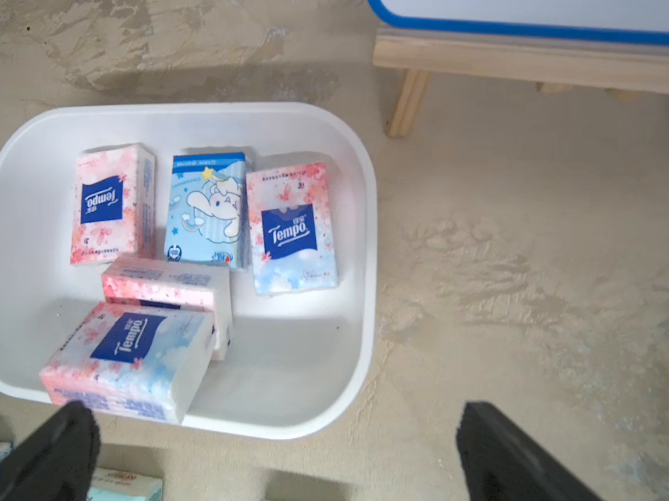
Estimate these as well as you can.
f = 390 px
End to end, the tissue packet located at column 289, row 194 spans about 3in.
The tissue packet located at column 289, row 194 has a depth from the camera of 10in.
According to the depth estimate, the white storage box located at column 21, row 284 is 11in from the camera.
